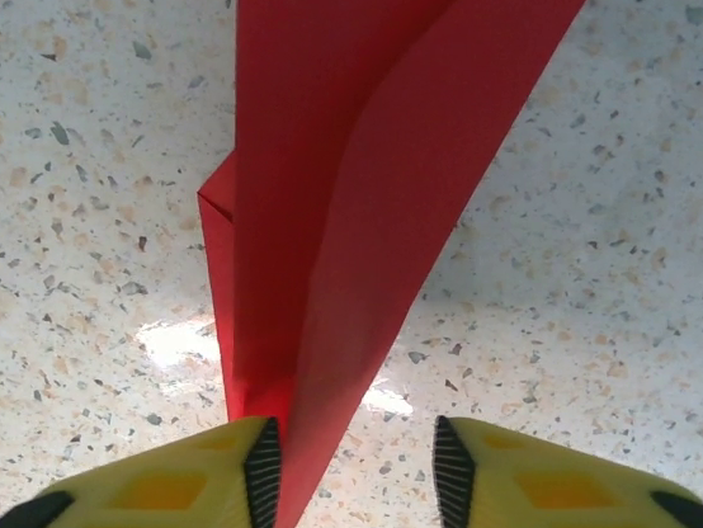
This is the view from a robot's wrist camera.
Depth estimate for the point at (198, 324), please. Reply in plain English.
The range from the camera to the point at (198, 324) is 12.3 centimetres.
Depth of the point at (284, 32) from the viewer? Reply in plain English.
As far as I can tell, the point at (284, 32) is 9.8 centimetres from the camera.
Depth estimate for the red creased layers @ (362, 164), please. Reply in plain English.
The camera sees the red creased layers @ (362, 164) at a depth of 10.3 centimetres.
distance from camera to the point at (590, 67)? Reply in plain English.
The depth at the point at (590, 67) is 10.4 centimetres.
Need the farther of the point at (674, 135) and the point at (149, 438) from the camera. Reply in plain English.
Checking the point at (674, 135) against the point at (149, 438), the farther from the camera turns out to be the point at (149, 438).
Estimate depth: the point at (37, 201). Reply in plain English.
The depth at the point at (37, 201) is 11.4 centimetres.
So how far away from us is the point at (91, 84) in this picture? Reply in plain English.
The picture puts the point at (91, 84) at a depth of 10.6 centimetres.
